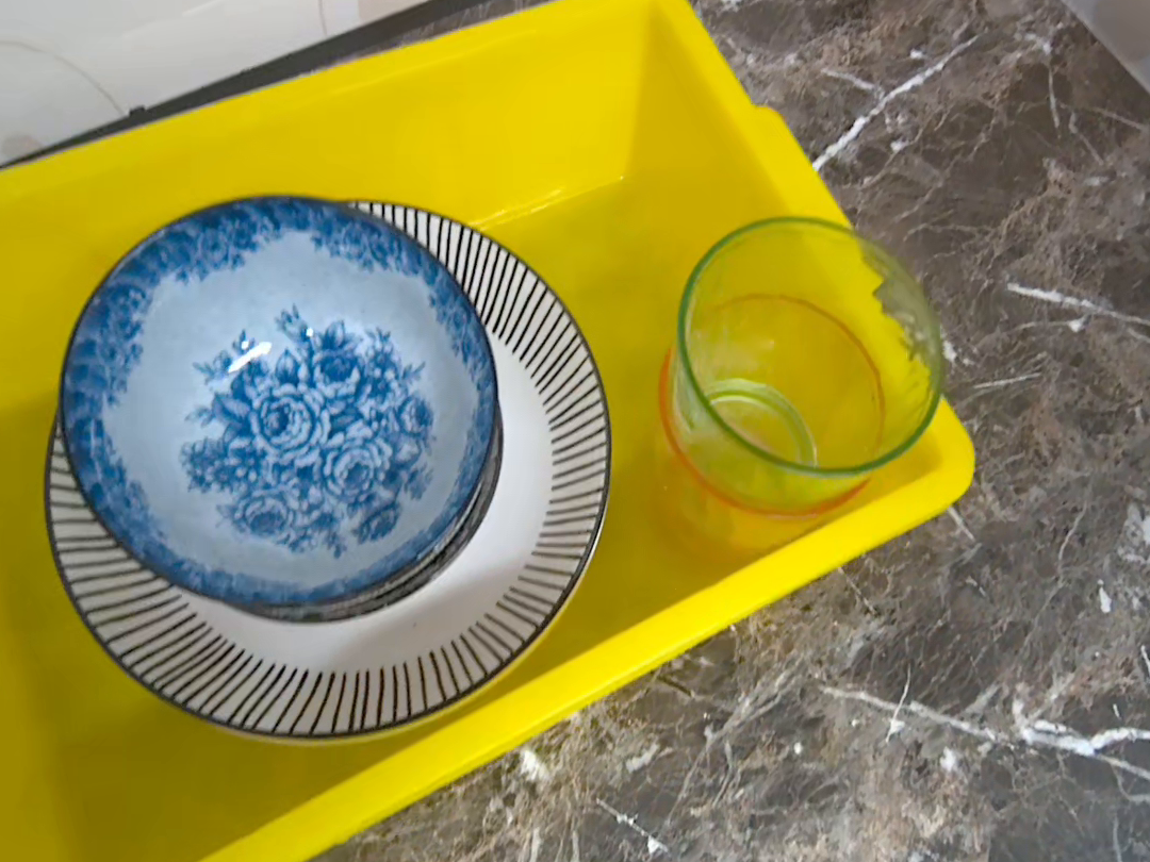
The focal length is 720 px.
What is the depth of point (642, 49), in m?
0.322
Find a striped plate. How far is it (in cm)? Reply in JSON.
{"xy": [267, 677], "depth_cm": 25.8}
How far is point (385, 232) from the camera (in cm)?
22.4
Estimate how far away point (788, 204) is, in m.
0.278
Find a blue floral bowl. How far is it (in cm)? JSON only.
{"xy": [275, 390], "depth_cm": 25.2}
